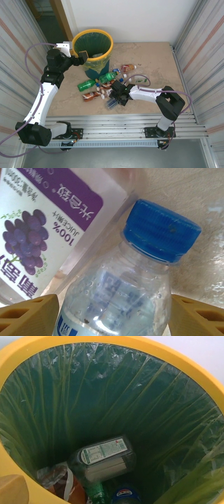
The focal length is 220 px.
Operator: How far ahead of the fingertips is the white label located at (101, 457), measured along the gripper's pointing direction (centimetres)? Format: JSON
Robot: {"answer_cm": 21.7}
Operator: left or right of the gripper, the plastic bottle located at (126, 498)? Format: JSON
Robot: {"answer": "left"}
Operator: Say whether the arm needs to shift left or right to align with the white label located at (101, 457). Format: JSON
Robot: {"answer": "left"}
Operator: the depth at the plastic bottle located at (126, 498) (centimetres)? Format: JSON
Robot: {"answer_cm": 35.5}
